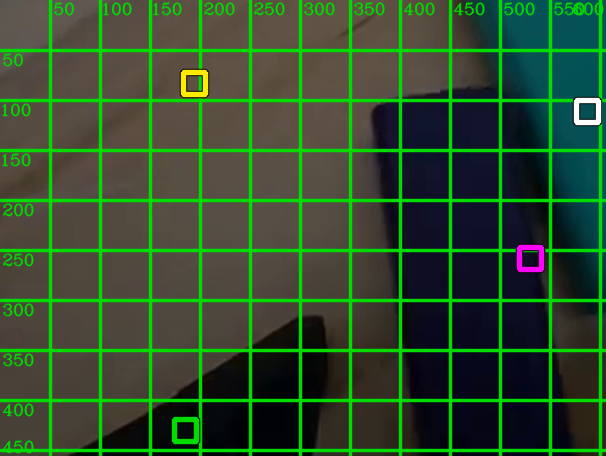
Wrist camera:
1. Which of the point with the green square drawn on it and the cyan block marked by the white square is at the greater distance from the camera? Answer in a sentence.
Comparing how far the point with the green square drawn on it and the cyan block marked by the white square are from the camera, the farther is the cyan block marked by the white square.
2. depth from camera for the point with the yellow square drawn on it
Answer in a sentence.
The point with the yellow square drawn on it lies at roughly 4.9 inches from the camera.
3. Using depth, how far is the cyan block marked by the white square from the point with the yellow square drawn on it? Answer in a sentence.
The distance separating the cyan block marked by the white square and the point with the yellow square drawn on it is roughly 2.9 inches.
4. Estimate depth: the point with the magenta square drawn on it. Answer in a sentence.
The point with the magenta square drawn on it is at a depth of 3.7 inches.
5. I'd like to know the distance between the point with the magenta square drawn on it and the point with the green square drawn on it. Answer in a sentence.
Taking depth into account, the point with the magenta square drawn on it and the point with the green square drawn on it are 2.3 inches apart.
